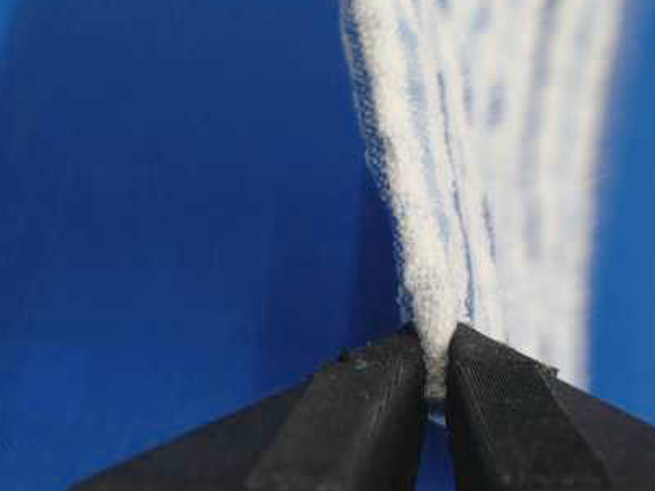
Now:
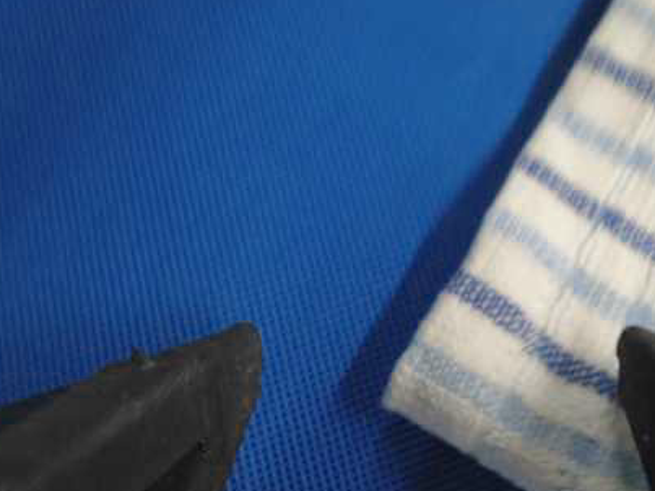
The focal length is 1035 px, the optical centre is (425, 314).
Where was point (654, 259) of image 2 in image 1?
out of view
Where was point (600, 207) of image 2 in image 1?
out of view
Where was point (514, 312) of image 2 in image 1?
out of view
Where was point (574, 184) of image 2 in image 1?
out of view
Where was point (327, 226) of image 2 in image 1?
out of view
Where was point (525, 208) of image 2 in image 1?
out of view
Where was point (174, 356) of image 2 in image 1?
on the gripper
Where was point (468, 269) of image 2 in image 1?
out of view
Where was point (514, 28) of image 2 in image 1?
out of view
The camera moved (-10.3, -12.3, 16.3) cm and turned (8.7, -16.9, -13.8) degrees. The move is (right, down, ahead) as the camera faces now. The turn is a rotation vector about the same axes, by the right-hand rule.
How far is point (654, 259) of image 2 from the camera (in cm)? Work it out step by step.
In image 1: out of view, so can't triangulate
Estimated depth ≈ 17.5 cm
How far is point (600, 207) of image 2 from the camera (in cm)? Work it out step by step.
In image 1: out of view, so can't triangulate
Estimated depth ≈ 17.8 cm
